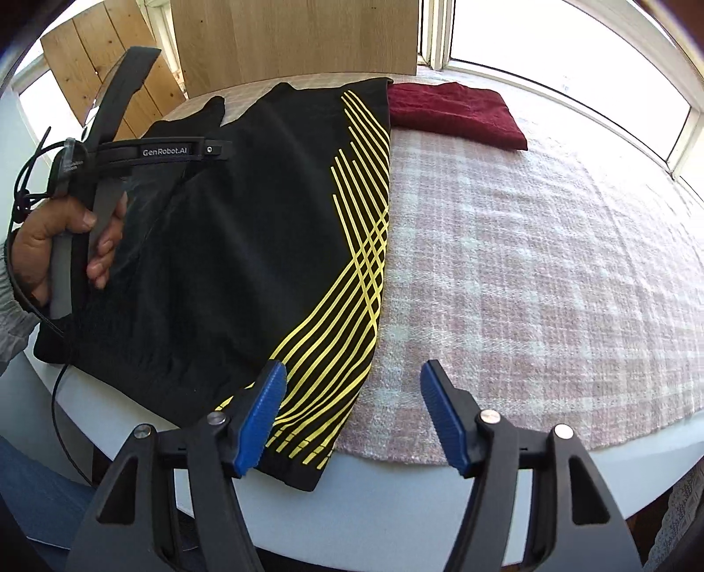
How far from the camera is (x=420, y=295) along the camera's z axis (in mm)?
171

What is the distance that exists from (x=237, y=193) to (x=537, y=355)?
26.6 centimetres

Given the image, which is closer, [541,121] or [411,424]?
[411,424]

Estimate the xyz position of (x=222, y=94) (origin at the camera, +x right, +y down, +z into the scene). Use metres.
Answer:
(-0.284, -0.432, 0.419)

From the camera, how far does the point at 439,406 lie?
0.286 feet

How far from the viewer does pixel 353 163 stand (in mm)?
227

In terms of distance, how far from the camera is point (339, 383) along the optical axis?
142 mm

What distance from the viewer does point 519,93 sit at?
1.277 ft

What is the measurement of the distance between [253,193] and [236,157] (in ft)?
0.220

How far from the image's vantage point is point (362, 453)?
0.419 ft

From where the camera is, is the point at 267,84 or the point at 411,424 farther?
the point at 267,84

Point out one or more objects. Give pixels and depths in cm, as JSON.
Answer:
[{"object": "pink-and-white checked woven cloth", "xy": [527, 264], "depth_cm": 17.8}]

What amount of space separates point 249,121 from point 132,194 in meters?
0.185

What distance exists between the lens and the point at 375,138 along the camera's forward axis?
238 mm

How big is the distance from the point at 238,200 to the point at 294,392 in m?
0.164

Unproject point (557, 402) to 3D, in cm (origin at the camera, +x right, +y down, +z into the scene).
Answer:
(13.3, 7.1, 12.9)

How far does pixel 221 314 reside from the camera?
16.1 cm

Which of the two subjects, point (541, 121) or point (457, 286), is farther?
point (541, 121)
